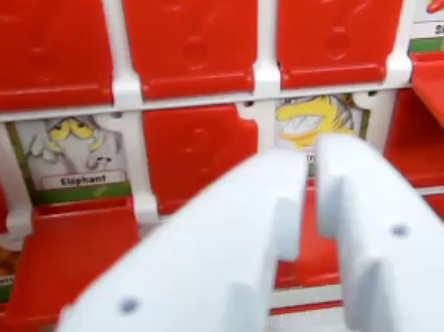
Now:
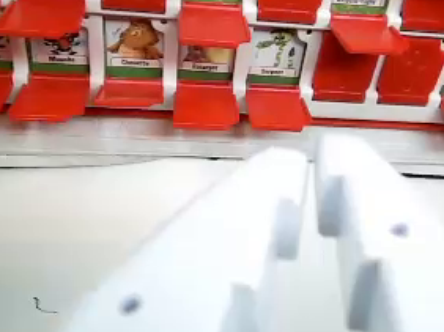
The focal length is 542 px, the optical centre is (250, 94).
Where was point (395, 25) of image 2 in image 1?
hidden
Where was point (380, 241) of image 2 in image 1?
on the gripper
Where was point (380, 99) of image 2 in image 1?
hidden
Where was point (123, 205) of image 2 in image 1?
out of view
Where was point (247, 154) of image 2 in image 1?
out of view
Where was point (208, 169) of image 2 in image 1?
out of view
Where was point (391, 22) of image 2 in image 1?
hidden
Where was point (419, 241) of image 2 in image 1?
on the gripper
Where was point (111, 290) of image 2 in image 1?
on the gripper
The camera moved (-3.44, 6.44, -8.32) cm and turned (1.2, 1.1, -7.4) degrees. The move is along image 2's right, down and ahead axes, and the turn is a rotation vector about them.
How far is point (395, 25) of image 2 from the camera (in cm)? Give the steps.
Match in image 1: hidden, so can't triangulate
Depth ~ 23.9 cm
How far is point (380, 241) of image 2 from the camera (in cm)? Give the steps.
Match in image 1: it moves with the camera, so can't triangulate
Depth ~ 7.3 cm
